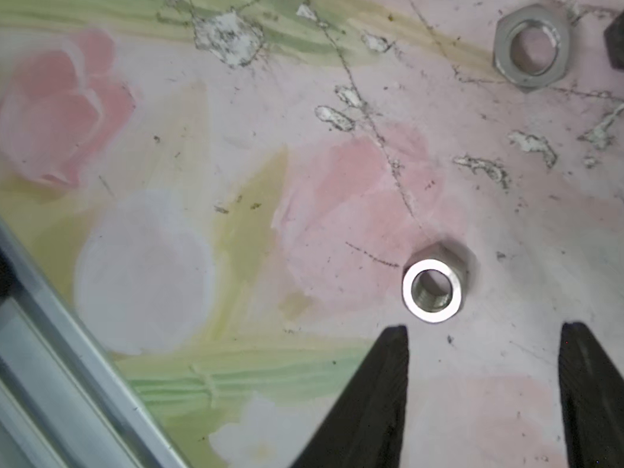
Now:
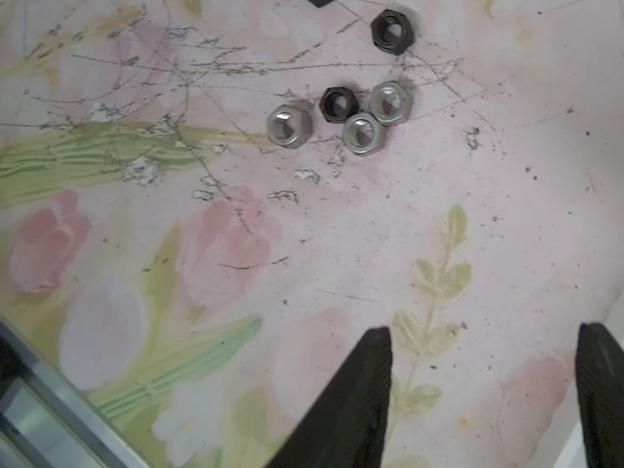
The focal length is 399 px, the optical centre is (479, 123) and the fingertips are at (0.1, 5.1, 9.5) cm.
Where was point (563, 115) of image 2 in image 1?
out of view
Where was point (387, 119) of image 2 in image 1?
out of view
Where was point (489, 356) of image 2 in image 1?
out of view
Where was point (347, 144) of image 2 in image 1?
out of view
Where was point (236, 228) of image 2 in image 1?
[387, 194]
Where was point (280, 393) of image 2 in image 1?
[415, 466]
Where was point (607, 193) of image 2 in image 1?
out of view
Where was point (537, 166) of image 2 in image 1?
out of view
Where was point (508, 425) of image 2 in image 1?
out of view
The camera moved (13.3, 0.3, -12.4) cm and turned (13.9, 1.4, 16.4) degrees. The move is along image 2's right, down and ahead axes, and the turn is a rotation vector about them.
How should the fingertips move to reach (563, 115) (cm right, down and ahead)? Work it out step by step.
Same point in image 1: out of view, so can't triangulate
Estimated depth ~ 24.6 cm
Right of the camera = (x - centre x) * depth / focal length = (563 - 479) * 24.6 / 399 = 5.2 cm
Down from the camera = (y - centre y) * depth / focal length = (115 - 123) * 24.6 / 399 = -0.5 cm
From the fingertips = (right, down, depth) - fingertips = (5.2, -0.5, 24.6) - (0.1, 5.1, 9.5) = (5.1, -5.6, 15.1) cm
Is that point where the fingertips would close? no
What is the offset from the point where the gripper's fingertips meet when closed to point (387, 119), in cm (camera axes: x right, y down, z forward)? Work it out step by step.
Same point in image 1: out of view, so can't triangulate
Estimated depth ~ 24.8 cm
Right of the camera = (x - centre x) * depth / focal length = (387 - 479) * 24.8 / 399 = -5.7 cm
Down from the camera = (y - centre y) * depth / focal length = (119 - 123) * 24.8 / 399 = -0.2 cm
From the fingertips = (right, down, depth) - fingertips = (-5.7, -0.2, 24.8) - (0.1, 5.1, 9.5) = (-5.8, -5.3, 15.3) cm
Is that point where the fingertips would close? no
